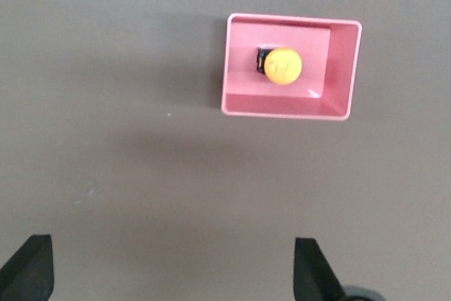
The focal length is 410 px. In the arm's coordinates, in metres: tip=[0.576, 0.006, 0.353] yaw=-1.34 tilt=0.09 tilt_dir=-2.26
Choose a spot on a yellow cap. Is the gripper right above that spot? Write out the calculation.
Yellow cap: at (282, 62)
Spot straight below the gripper: (177, 94)
Gap right in the image ≈ 0.109 m
Gap up in the image ≈ 0.046 m
Image right, in the arm's axes = (cos(yaw), sin(yaw)) = (cos(-1.34), sin(-1.34)) = (0.229, -0.973)
Image up, in the arm's axes = (-sin(yaw), cos(yaw)) = (0.973, 0.229)
Move = gap right · image right + gap up · image up = 0.109 · (0.229, -0.973) + 0.046 · (0.973, 0.229) = (0.070, -0.096) m
New position = tip + move = (0.576, 0.006) + (0.070, -0.096) = (0.646, -0.090) m
Distance to move = √(0.070² + (-0.096)²) = 0.119 m
Lined up (within 0.02 m)? 0.119 ≥ 0.02, so no
